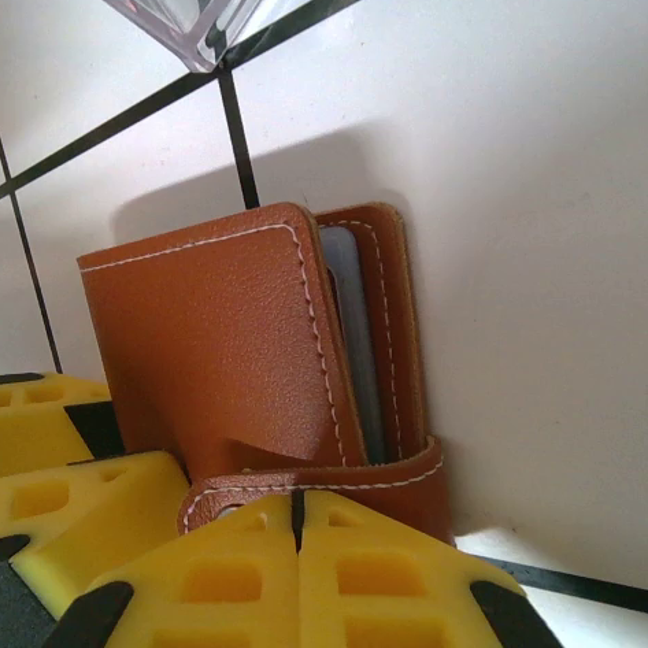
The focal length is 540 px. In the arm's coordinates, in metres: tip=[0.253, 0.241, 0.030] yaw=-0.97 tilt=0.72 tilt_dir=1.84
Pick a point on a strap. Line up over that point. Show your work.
Strap: at (315, 481)
Where the gripper would land: (363, 477)
Gap right in the image ≈ 0.004 m
Gap up in the image ≈ 0.009 m
Image right, in the arm's axes = (cos(yaw), sin(yaw)) = (cos(-0.97), sin(-0.97)) = (0.565, -0.825)
Image up, in the arm's axes = (-sin(yaw), cos(yaw)) = (0.825, 0.565)
Move = gap right × image right + gap up × image up = 0.004 × (0.565, -0.825) + 0.009 × (0.825, 0.565) = (0.010, 0.002) m
Goal = tip + move = (0.253, 0.241) + (0.010, 0.002) = (0.263, 0.243) m
Distance to move = √(0.010² + 0.002²) = 0.010 m
Already lined up (within 0.02 m)? 0.010 < 0.02, so yes
